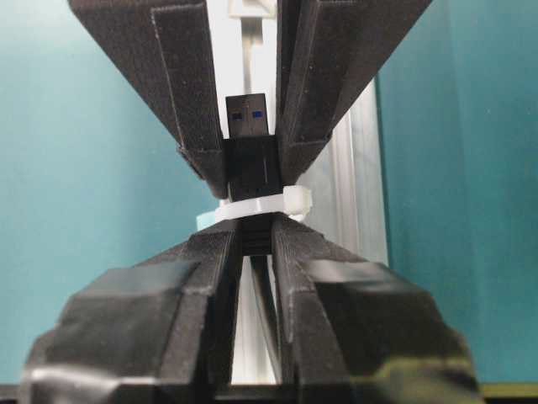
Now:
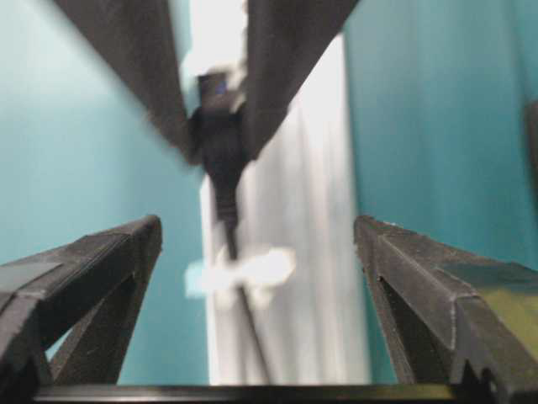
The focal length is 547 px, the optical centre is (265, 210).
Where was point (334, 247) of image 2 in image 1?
[357, 160]
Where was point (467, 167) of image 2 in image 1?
[503, 83]
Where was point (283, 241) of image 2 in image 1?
hidden
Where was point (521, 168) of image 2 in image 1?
out of view
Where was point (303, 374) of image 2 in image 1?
hidden
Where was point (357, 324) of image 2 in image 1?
[380, 243]
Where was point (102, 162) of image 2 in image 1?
[104, 64]
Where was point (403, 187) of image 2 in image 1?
[433, 103]
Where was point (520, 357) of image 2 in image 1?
on the gripper
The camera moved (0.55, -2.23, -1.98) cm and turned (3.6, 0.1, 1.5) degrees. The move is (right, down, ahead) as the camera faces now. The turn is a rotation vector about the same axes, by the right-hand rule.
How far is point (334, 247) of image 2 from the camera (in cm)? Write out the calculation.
In image 1: (357, 160)
Lens distortion: small
Without the rotation = (357, 160) rotated by (-3.6, -0.1, -1.5) degrees = (355, 192)
Parallax in y = 192 - 247 = -55 px
Pixels from centre = 192 - 210 = -18 px
Depth = (focal length · move down - pixels from centre · move ahead) / parallax = (547 · (-2.23) - (-18) · (-1.98)) / (-55) = (-1219.81 - 35.64) / (-55) = -1255.45 / (-55) = 22.8 cm
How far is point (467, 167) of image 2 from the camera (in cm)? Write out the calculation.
In image 1: (503, 83)
Lens distortion: small
Without the rotation = (503, 83) rotated by (-3.6, -0.1, -1.5) degrees = (496, 113)
Parallax in y = 113 - 167 = -54 px
Pixels from centre = 113 - 210 = -97 px
Depth = (focal length · move down - pixels from centre · move ahead) / parallax = (547 · (-2.23) - (-97) · (-1.98)) / (-54) = (-1219.81 - 192.06) / (-54) = -1411.87 / (-54) = 26.1 cm
